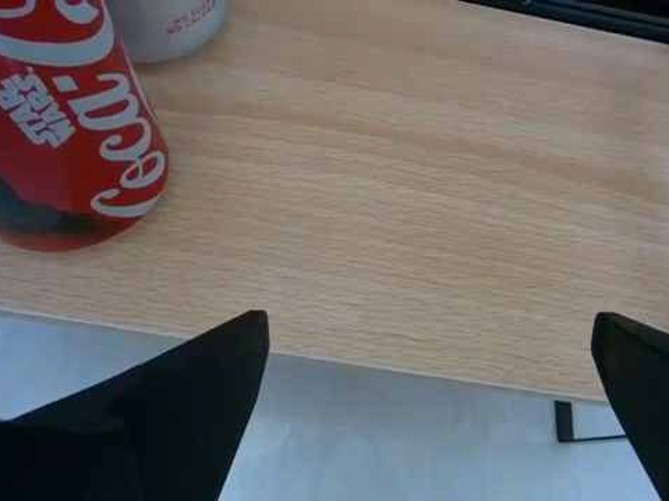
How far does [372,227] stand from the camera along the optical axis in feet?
0.56

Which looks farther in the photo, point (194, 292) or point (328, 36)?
point (328, 36)

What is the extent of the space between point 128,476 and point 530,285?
5.69 inches

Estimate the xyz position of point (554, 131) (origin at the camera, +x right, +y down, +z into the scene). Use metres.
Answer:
(0.101, -0.055, 0.200)

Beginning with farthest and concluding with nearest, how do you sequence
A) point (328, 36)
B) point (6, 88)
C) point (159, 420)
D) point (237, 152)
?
1. point (328, 36)
2. point (237, 152)
3. point (6, 88)
4. point (159, 420)

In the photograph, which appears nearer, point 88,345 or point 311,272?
point 311,272

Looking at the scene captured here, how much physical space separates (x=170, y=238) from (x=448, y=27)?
17.0cm

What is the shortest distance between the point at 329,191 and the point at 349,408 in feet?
0.53

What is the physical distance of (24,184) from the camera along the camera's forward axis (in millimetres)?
120

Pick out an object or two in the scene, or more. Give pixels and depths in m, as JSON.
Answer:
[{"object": "red cola can", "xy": [41, 118], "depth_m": 0.107}]

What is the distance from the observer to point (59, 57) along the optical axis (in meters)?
0.10

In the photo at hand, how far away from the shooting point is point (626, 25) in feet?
1.47

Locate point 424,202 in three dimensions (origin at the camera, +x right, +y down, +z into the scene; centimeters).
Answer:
(3.6, -1.9, 17.8)

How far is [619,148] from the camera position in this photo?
0.652ft

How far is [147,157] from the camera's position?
14.8 cm

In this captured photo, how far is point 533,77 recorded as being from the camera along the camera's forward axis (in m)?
0.21

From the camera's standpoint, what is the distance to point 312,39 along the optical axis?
21.3 cm

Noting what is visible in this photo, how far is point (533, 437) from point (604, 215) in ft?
0.56
